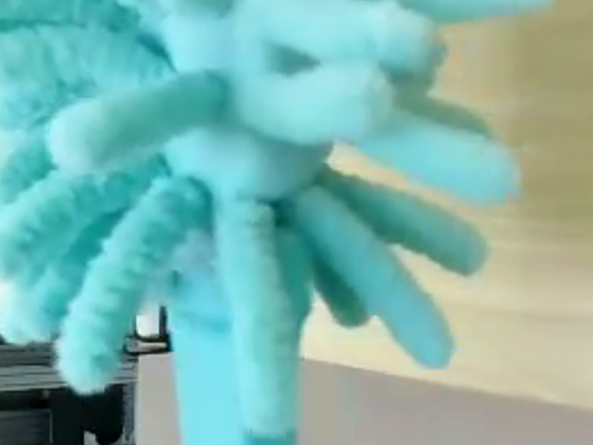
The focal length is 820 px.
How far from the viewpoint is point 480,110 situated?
217 millimetres

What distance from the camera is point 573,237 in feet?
0.639

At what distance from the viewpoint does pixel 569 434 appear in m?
0.555

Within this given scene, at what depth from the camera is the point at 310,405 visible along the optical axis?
30.01 inches

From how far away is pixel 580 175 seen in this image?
194 millimetres

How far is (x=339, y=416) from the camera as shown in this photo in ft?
2.412

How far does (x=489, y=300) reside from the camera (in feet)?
0.698

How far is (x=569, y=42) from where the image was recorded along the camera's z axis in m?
0.197

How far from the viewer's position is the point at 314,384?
76.0 centimetres
